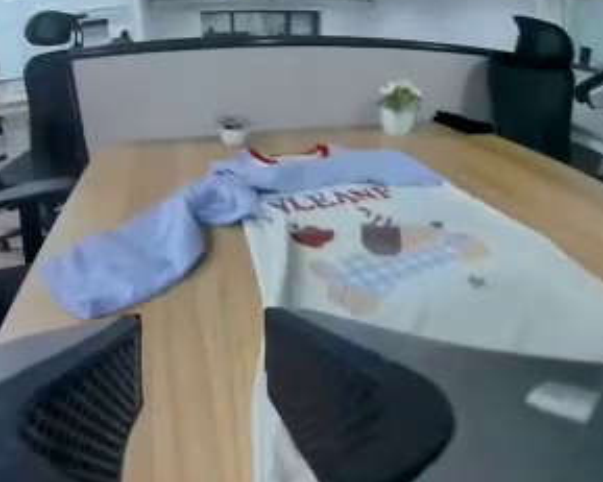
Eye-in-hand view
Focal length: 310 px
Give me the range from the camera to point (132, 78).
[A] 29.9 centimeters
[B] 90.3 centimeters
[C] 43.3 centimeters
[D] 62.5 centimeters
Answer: D
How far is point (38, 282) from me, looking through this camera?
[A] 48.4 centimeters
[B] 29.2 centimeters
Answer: B
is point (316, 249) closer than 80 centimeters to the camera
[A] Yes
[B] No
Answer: A
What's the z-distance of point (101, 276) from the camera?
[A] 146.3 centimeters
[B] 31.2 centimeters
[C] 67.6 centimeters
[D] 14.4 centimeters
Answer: B
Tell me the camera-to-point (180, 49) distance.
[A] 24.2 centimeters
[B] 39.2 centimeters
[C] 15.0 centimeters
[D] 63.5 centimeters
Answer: D
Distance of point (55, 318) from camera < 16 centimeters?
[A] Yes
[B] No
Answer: B
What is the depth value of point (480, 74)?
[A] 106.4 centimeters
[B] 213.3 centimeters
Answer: A
